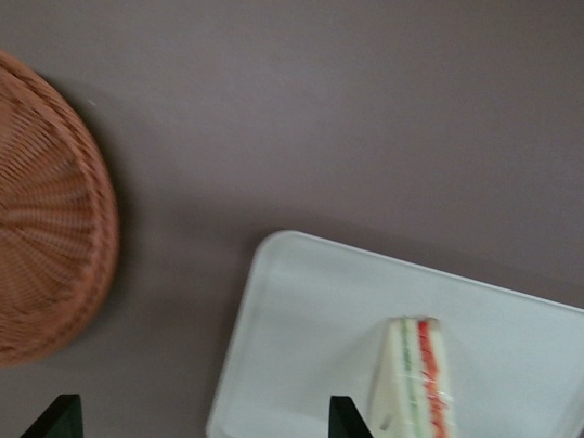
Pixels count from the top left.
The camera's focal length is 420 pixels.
Determine if the end effector, advanced 20 centimeters along its pointing direction, would still be short of the basket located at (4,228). (Y/N)
Y.

Compute the lateral displacement of the basket from the center of the fingertips.
21.7 centimeters left.

In the image, to point at the basket, up or down for the end effector?
Up.

